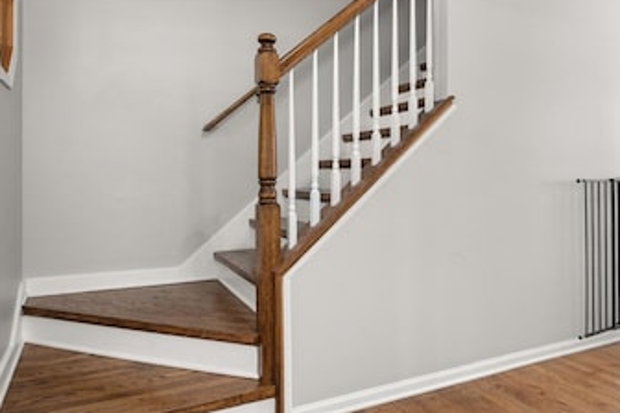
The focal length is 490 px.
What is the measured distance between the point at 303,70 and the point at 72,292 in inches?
81.8

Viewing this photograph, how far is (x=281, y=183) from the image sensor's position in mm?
3497

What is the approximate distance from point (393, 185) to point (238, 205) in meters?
1.36

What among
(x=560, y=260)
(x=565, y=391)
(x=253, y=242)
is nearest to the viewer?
(x=565, y=391)

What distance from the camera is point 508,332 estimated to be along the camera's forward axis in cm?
269

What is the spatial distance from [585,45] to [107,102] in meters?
2.93

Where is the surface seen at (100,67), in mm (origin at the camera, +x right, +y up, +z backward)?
(-1242, 840, -2954)

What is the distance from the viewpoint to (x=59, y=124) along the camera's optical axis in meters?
2.89

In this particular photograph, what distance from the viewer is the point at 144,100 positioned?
3080 mm

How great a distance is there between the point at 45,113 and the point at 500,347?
2892 mm

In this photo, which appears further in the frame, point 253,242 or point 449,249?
point 253,242

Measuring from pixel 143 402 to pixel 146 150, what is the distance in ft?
5.40

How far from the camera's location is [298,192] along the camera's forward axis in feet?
10.0

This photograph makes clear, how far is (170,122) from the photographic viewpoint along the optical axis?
10.3 ft

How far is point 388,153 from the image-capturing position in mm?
2382

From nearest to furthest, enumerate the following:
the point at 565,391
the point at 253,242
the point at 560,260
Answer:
the point at 565,391 → the point at 560,260 → the point at 253,242

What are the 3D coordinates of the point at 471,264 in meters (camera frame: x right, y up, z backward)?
(0.87, -0.31, -2.58)

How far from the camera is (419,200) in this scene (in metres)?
2.41

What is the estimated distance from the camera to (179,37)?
3127mm

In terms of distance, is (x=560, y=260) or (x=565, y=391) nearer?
(x=565, y=391)

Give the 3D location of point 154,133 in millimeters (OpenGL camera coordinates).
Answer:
(-973, 467, -3115)

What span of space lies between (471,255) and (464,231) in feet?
0.46

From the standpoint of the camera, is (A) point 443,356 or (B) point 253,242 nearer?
(A) point 443,356
